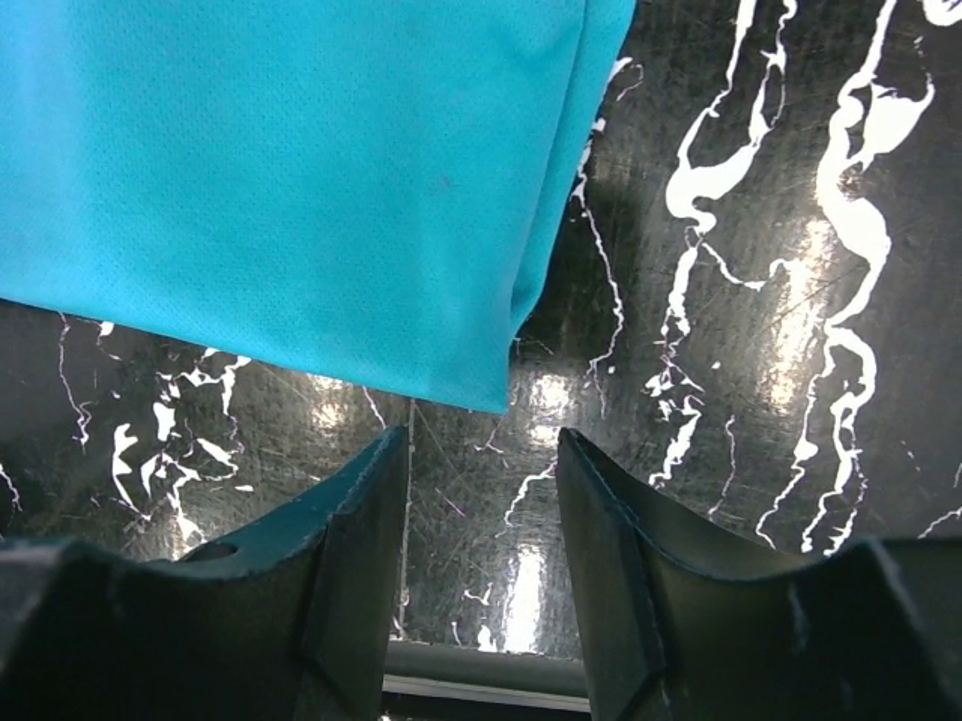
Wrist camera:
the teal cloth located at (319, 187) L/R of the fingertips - Left
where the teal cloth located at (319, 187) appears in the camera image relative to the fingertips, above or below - Above
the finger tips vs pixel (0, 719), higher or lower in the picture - Higher
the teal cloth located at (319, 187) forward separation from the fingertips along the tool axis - 5.3 centimeters
